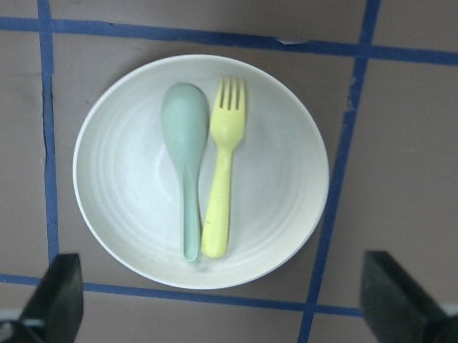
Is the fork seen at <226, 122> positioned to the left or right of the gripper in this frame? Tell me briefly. The fork seen at <226, 122> lies to the gripper's right.
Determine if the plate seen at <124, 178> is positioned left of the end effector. Yes
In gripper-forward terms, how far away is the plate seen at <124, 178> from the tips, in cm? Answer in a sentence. To be level with the plate seen at <124, 178>, the gripper must still advance 22.0 cm.
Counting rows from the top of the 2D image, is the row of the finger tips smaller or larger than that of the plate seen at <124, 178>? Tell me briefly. The row number is larger for the finger tips.
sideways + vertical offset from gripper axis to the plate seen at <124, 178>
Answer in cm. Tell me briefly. It's 6.8 cm left and 3.3 cm down.
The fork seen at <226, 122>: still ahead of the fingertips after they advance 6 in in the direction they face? Yes
